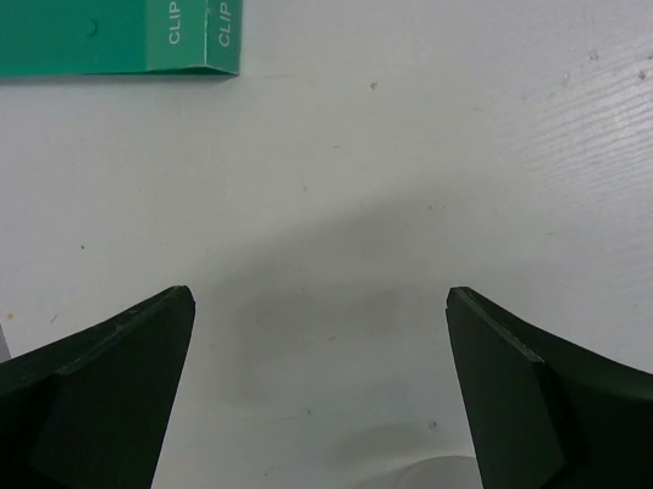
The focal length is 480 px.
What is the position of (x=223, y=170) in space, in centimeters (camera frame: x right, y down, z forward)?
(-5.0, -3.7, 23.7)

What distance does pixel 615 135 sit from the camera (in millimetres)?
172

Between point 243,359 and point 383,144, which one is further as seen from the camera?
point 243,359

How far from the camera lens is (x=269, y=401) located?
24.2 centimetres

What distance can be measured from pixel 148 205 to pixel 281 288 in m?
0.088

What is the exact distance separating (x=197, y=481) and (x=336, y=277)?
0.148 m

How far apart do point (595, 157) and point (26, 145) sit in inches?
11.89

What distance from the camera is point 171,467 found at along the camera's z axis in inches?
10.74

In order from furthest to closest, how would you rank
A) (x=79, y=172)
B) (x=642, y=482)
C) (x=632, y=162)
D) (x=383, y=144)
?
(x=79, y=172) > (x=383, y=144) > (x=632, y=162) > (x=642, y=482)

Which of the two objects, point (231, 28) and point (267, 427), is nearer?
point (231, 28)

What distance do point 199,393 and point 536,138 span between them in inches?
8.17

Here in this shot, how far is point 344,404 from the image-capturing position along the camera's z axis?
8.93 inches

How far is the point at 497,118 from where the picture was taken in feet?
0.613

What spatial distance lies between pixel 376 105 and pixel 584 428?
16.3 cm

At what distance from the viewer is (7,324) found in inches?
12.26

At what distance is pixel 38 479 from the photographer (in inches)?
2.98

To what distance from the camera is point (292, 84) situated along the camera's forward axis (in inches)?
8.58

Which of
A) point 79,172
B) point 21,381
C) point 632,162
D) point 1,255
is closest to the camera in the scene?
point 21,381

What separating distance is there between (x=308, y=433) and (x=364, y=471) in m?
0.032

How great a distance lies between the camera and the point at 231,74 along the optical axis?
0.747ft

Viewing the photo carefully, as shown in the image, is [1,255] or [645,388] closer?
[645,388]

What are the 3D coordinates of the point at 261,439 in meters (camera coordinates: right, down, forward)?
(-0.033, 0.101, 0.247)

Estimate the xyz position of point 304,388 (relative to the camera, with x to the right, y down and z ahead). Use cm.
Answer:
(-1.1, 7.1, 23.4)
